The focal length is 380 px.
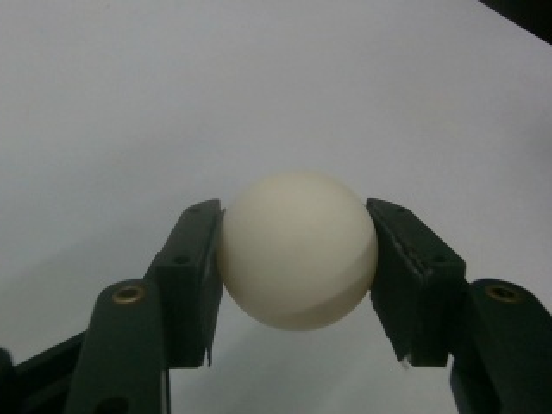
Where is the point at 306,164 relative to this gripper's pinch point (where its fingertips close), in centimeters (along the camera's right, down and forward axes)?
(1.4, -3.4, 11.8)

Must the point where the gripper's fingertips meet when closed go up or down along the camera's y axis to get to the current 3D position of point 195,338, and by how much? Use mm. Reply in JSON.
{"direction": "down", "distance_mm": 20}

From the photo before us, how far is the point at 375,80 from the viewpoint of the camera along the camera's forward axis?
30.3 centimetres

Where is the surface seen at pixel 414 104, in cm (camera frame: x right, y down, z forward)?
(10.8, -8.0, 29.7)

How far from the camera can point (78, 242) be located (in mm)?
169

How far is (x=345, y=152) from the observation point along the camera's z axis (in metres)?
0.247

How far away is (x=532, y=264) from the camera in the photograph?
0.758 ft

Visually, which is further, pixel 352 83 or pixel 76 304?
pixel 352 83

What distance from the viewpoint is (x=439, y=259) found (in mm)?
65

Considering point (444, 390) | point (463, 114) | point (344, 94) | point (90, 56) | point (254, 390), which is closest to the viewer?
point (254, 390)

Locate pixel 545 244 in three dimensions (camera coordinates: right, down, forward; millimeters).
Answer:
(170, 24, 244)

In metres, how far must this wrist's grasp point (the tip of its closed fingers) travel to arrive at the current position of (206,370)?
0.078

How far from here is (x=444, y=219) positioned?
0.234 metres

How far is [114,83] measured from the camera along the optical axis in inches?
9.10

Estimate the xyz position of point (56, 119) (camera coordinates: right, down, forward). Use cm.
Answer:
(-12.4, -4.9, 20.5)

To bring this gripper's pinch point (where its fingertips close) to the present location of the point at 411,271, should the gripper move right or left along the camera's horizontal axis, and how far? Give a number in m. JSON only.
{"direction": "right", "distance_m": 0.019}

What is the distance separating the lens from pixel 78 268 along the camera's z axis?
162 mm

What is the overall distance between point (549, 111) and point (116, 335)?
15.82 inches

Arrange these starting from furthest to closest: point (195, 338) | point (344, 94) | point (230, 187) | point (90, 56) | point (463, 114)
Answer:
point (463, 114) > point (344, 94) > point (90, 56) > point (230, 187) > point (195, 338)

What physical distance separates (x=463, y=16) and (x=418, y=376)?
0.396 metres

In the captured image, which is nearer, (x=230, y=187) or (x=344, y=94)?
(x=230, y=187)

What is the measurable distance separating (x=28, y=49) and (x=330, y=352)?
254 millimetres

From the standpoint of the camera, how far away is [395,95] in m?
0.298

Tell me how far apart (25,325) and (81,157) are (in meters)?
0.089

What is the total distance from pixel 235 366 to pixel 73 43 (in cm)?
22.9

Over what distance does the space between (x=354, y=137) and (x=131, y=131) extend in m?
0.144

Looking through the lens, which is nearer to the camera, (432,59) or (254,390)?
(254,390)
